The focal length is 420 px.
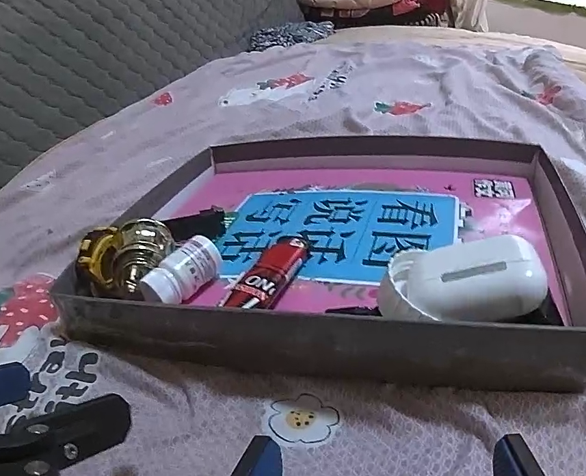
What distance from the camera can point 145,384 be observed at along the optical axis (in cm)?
20.5

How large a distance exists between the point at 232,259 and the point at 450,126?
0.320 meters

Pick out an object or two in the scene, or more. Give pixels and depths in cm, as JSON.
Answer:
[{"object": "grey cardboard tray", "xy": [340, 345], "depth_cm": 16.9}, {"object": "pink book", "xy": [484, 215], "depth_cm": 27.0}]

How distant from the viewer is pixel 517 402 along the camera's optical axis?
149 mm

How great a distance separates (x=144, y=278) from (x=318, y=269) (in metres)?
0.101

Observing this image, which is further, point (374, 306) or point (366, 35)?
point (366, 35)

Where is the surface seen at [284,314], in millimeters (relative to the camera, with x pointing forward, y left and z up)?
(168, 4, -31)

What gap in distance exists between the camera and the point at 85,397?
20.2 centimetres

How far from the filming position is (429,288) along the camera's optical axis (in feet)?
0.528

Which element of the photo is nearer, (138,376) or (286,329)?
(286,329)

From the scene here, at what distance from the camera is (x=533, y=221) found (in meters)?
0.251

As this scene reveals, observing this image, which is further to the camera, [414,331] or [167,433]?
[167,433]

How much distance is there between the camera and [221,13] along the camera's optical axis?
125.2 centimetres

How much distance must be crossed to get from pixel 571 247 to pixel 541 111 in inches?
15.17

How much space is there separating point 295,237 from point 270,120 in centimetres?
33.4

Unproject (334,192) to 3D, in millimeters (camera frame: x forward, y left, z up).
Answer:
(331, -31, 36)

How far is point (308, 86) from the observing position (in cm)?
67.8

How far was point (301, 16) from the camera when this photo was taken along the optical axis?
180.8 centimetres
